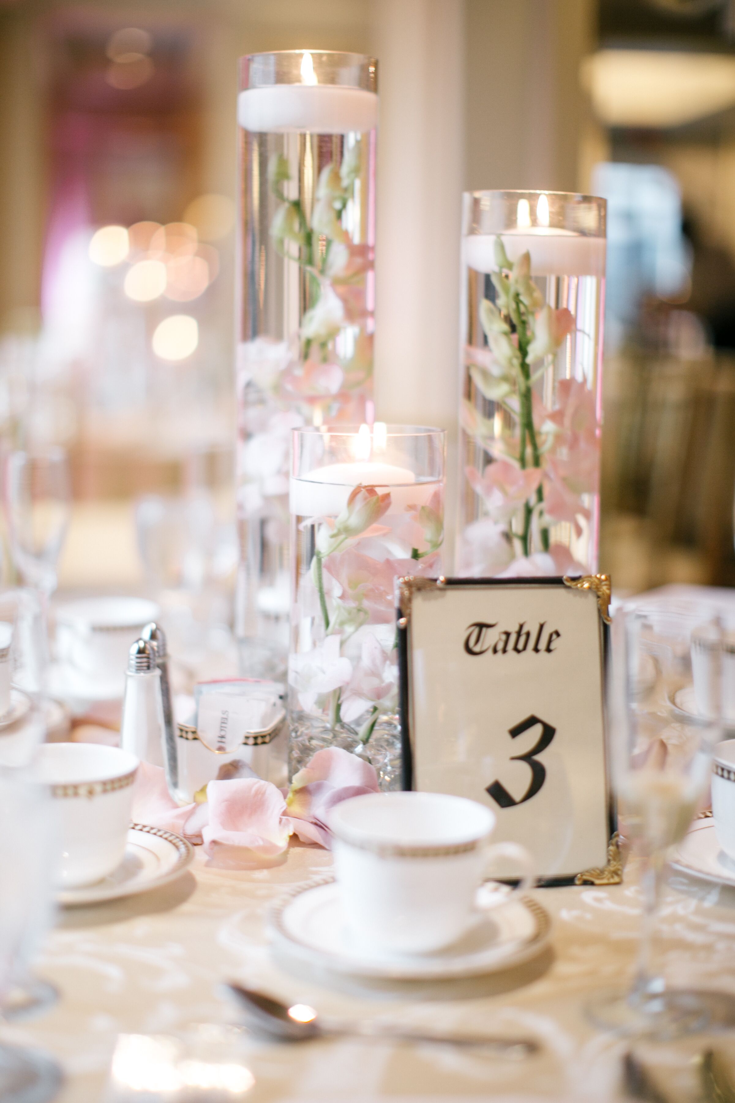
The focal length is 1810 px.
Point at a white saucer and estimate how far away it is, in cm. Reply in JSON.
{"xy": [461, 959], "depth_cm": 94.3}
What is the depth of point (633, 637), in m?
0.96
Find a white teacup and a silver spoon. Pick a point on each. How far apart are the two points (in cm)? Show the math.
White teacup: at (414, 867), depth ≈ 93.0 cm
Silver spoon: at (323, 1027), depth ≈ 90.4 cm
Offset across the image ≈ 8.8 cm
Depth offset = 93.0 − 90.4 = 2.6 cm
Total distance = √(offset across the image² + depth offset²) = √(8.8² + 2.6²) = 9.2 cm
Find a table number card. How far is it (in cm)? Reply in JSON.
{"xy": [515, 712], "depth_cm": 110.0}
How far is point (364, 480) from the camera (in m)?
1.15
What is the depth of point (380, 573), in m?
1.15
